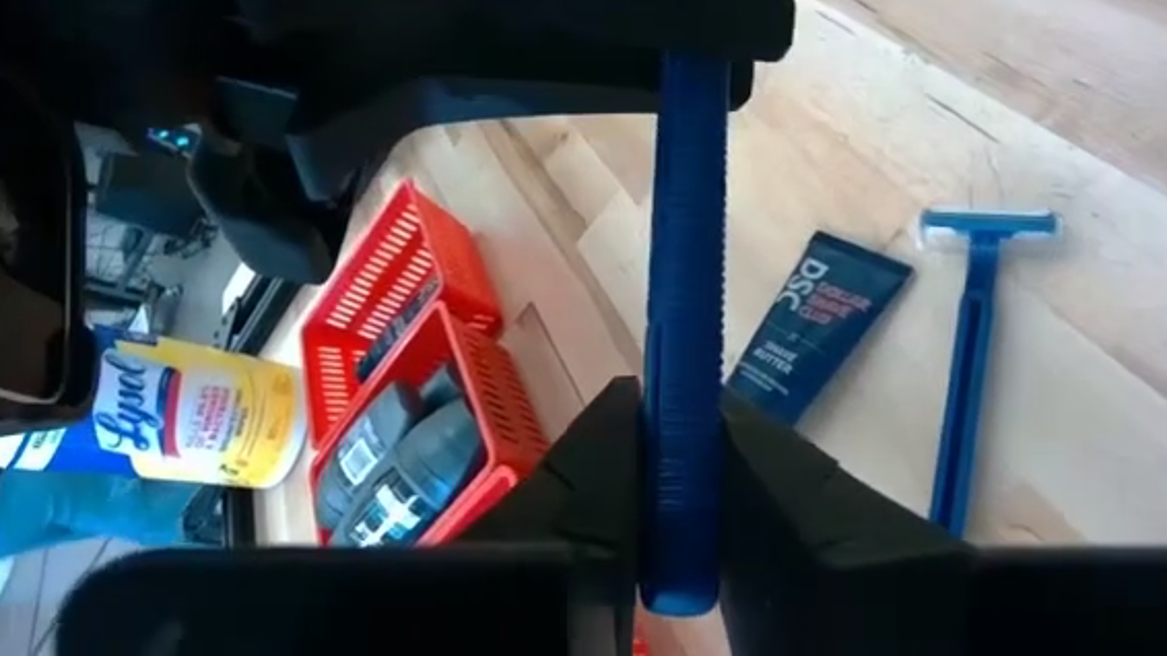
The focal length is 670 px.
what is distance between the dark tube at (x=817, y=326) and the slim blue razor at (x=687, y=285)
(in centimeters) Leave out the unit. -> 17.5
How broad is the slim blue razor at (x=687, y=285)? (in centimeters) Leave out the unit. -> 1.0
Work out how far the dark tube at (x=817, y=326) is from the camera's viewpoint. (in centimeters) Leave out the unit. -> 25.4
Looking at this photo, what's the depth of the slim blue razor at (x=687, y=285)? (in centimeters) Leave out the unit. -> 9.3
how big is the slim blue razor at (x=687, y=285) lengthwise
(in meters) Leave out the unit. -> 0.077
